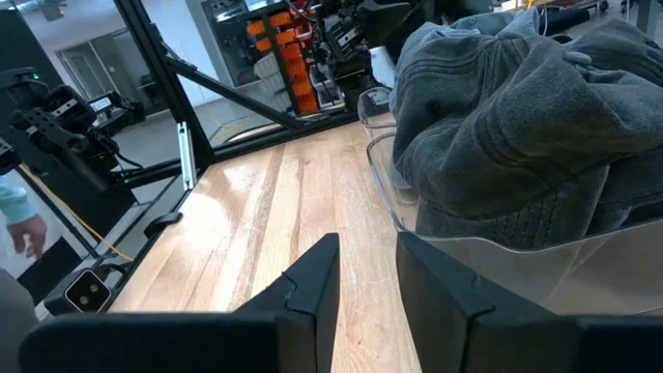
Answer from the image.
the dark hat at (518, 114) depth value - 149mm
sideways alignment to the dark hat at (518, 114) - right 72mm
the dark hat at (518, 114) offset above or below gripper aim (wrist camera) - up 35mm
